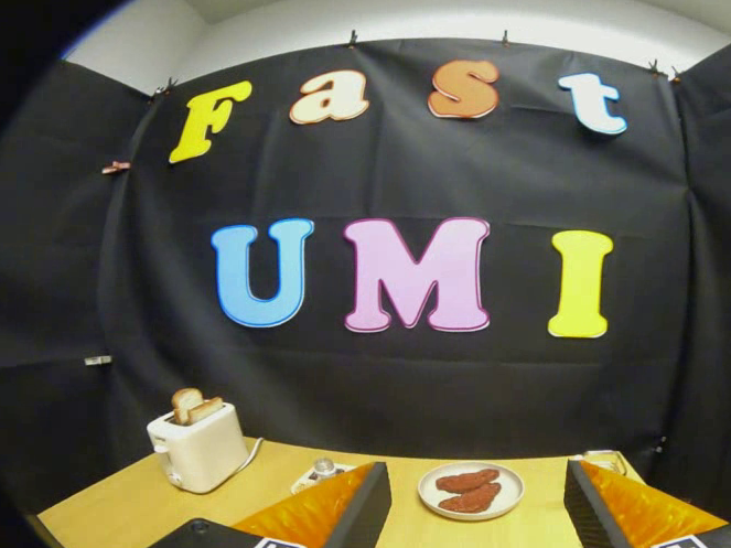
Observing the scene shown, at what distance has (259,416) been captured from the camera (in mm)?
920

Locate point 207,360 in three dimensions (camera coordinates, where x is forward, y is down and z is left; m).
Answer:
(0.979, 0.261, 0.487)

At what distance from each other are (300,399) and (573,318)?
2.414 ft

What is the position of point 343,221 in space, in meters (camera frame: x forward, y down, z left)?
(0.913, -0.153, 0.061)

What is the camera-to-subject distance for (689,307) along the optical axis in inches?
25.83

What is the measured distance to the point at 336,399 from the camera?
2.846 feet

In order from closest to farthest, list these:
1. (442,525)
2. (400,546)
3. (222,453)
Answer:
(400,546)
(442,525)
(222,453)

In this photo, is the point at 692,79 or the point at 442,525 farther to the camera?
the point at 692,79

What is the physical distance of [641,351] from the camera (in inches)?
26.95

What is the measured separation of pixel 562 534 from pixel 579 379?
473 mm

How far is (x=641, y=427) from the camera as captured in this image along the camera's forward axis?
2.147ft

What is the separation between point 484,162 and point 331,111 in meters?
0.489

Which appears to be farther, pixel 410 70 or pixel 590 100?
pixel 410 70

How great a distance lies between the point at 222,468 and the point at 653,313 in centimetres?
110.4

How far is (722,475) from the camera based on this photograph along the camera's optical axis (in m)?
0.397

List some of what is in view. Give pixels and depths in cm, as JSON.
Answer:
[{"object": "white toaster", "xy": [199, 443], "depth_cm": 57.8}, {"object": "plate", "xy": [471, 490], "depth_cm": 51.8}]

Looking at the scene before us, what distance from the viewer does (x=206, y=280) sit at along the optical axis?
1004mm

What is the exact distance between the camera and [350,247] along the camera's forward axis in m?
0.898
